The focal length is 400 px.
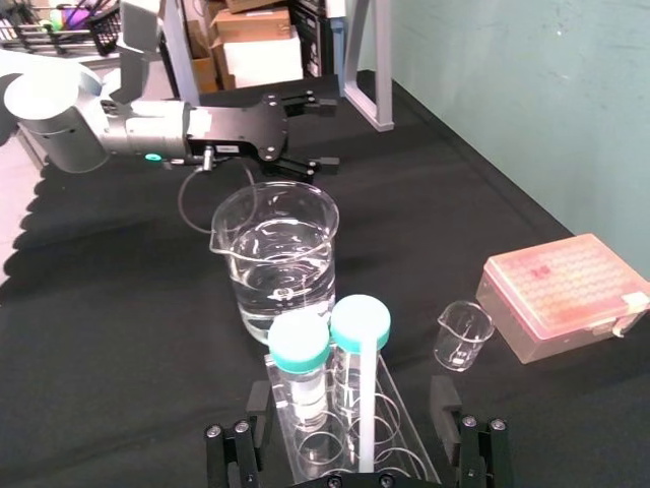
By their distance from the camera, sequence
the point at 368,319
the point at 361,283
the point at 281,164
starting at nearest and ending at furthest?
the point at 368,319 → the point at 281,164 → the point at 361,283

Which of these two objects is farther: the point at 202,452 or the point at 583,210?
the point at 583,210

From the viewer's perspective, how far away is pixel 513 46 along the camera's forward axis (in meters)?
0.823

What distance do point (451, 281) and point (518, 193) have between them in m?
0.189

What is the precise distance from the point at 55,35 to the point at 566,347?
1335 mm

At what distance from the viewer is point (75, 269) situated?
42.9 cm

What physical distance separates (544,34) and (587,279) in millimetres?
620

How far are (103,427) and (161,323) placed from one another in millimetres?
98

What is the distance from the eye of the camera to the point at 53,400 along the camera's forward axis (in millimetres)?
326

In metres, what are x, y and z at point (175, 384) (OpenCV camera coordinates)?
(-0.129, 0.113, 0.333)

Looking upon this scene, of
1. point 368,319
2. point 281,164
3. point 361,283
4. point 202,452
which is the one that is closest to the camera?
point 368,319

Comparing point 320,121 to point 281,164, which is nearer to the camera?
point 281,164

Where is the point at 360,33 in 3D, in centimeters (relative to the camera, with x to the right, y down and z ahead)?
(5.1, -35.5, 64.9)

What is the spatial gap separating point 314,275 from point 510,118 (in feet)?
2.575

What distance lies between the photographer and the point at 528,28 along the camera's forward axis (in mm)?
777

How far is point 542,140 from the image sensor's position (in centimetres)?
81.8

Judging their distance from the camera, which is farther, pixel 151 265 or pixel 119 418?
pixel 151 265

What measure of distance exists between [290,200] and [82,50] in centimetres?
108.5

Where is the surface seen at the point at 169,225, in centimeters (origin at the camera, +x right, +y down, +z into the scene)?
(-19.2, -3.0, 47.8)

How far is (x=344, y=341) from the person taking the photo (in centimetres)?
22.2

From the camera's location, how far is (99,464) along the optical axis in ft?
0.952

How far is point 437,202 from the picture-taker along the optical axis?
0.505 m

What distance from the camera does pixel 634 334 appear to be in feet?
1.184
